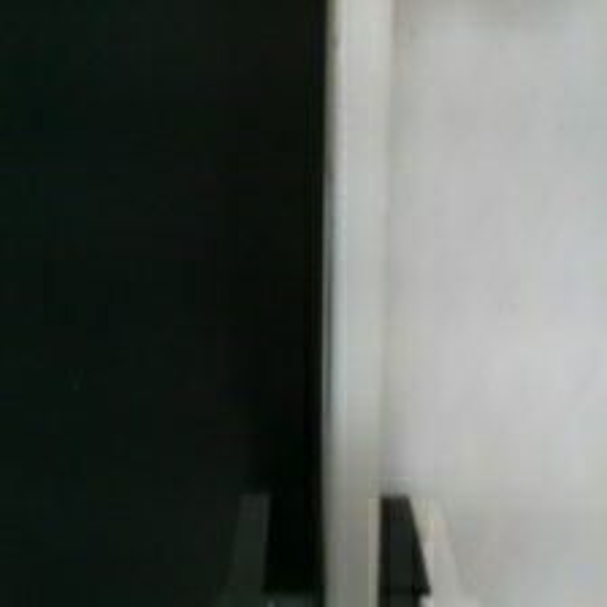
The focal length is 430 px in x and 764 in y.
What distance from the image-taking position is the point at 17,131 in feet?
0.26

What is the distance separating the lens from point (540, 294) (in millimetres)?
81

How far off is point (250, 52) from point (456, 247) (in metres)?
0.04

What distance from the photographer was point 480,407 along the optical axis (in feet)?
0.27

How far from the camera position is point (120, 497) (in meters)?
0.09

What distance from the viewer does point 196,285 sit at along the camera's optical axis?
8.2cm

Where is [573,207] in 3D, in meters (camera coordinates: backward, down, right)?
(-0.079, -0.009, 0.049)

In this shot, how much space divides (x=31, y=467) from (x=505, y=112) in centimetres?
9.9

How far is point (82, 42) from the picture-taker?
0.08m

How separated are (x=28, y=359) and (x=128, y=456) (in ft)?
0.07

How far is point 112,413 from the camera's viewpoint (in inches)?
3.36

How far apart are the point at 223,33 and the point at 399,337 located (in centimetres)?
4.5

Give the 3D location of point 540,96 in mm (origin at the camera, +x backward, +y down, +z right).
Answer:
(-77, -20, 42)

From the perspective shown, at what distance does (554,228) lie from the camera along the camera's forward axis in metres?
0.08

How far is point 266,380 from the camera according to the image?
0.08 meters

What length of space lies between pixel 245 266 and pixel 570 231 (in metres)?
0.06

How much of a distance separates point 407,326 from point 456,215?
0.57 inches

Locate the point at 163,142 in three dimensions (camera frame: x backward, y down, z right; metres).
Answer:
(-0.079, -0.016, -0.027)
